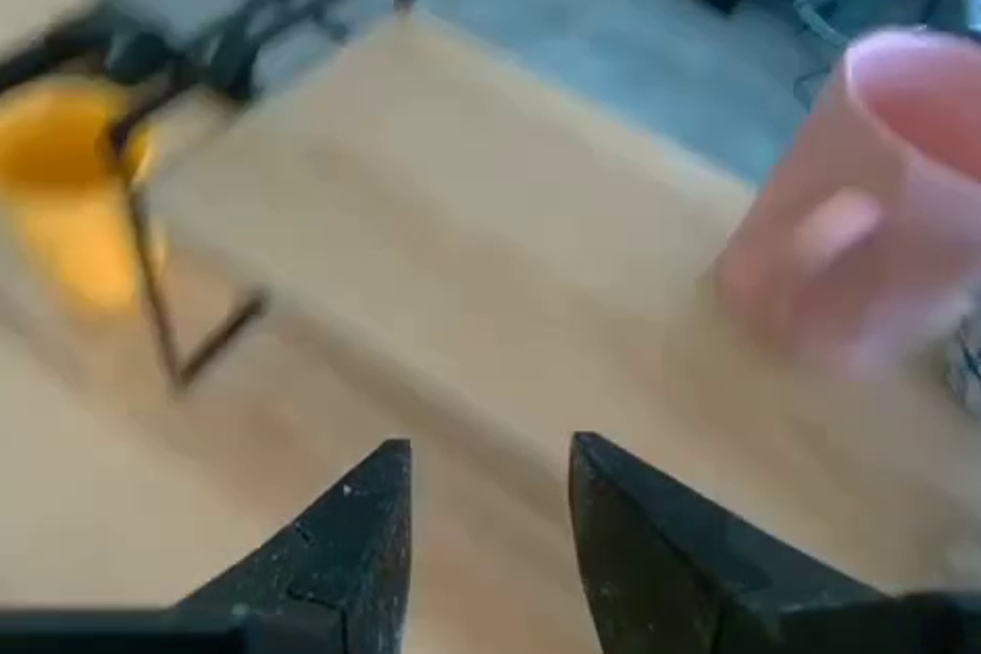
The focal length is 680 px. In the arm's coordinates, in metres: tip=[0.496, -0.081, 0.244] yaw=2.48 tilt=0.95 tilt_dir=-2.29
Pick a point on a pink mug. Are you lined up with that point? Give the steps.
Pink mug: pixel (929, 186)
Where the gripper would land, going straight down: (430, 624)
Offset right in the image ≈ 0.142 m
Offset up in the image ≈ 0.109 m
Image right, in the arm's axes = (cos(yaw), sin(yaw)) = (cos(2.48), sin(2.48)) = (-0.789, 0.614)
Image up, in the arm's axes = (-sin(yaw), cos(yaw)) = (-0.614, -0.789)
Move = offset right × image right + offset up × image up = 0.142 × (-0.789, 0.614) + 0.109 × (-0.614, -0.789) = (-0.179, 0.001) m
New position = tip + move = (0.496, -0.081) + (-0.179, 0.001) = (0.317, -0.080) m
Distance to move = √((-0.179)² + 0.001²) = 0.179 m
Lined up (within 0.02 m)? 0.179 ≥ 0.02, so no
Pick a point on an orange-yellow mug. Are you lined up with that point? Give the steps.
Orange-yellow mug: pixel (40, 171)
Where the gripper would land, going straight down: (430, 624)
Offset right in the image ≈ -0.207 m
Offset up in the image ≈ 0.239 m
Image right, in the arm's axes = (cos(yaw), sin(yaw)) = (cos(2.48), sin(2.48)) = (-0.789, 0.614)
Image up, in the arm's axes = (-sin(yaw), cos(yaw)) = (-0.614, -0.789)
Move = offset right × image right + offset up × image up = -0.207 × (-0.789, 0.614) + 0.239 × (-0.614, -0.789) = (0.017, -0.316) m
New position = tip + move = (0.496, -0.081) + (0.017, -0.316) = (0.513, -0.397) m
Distance to move = √(0.017² + (-0.316)²) = 0.316 m
Lined up (within 0.02 m)? 0.316 ≥ 0.02, so no
